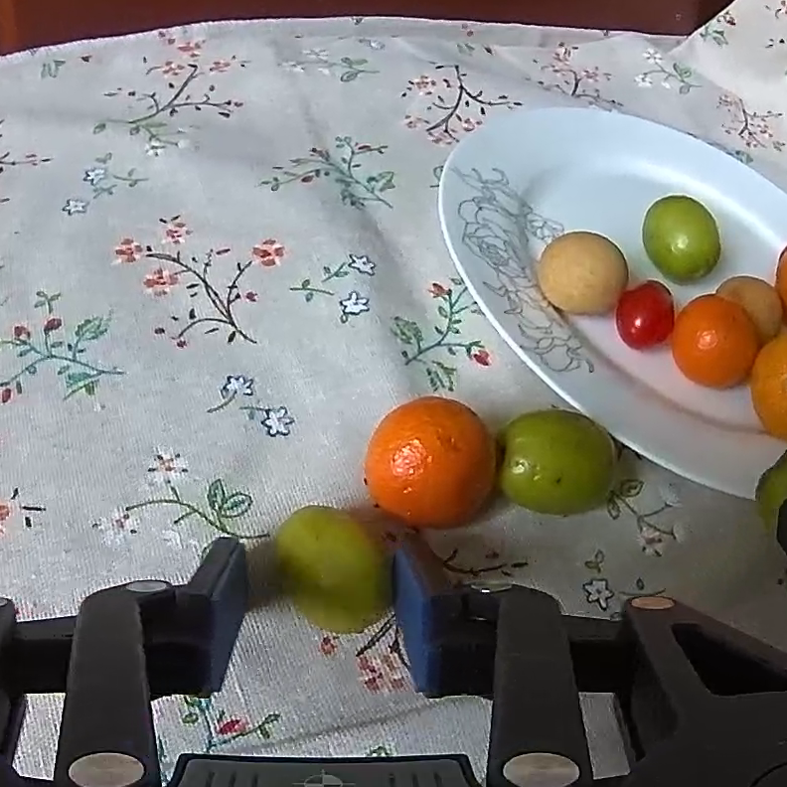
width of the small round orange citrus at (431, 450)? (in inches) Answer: 1.2 inches
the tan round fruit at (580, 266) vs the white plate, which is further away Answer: the white plate
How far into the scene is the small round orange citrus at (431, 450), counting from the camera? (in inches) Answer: 6.5 inches
